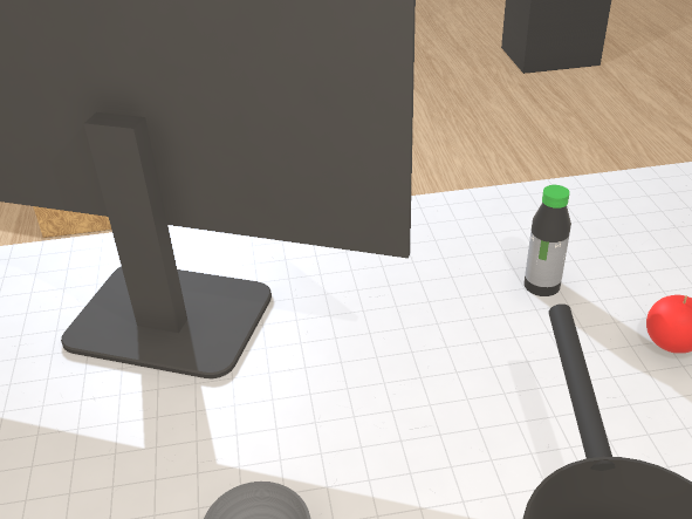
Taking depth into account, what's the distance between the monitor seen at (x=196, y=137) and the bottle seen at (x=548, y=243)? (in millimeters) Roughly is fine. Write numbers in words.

Four hundred twenty-seven millimetres

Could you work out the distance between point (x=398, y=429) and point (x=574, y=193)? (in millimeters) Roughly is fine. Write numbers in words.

Five hundred twenty-three millimetres

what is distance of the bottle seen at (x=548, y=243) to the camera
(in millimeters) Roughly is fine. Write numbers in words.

Nine hundred twenty-six millimetres

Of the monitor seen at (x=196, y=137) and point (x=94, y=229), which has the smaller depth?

The monitor seen at (x=196, y=137)

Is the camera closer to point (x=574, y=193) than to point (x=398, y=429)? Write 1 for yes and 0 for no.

0

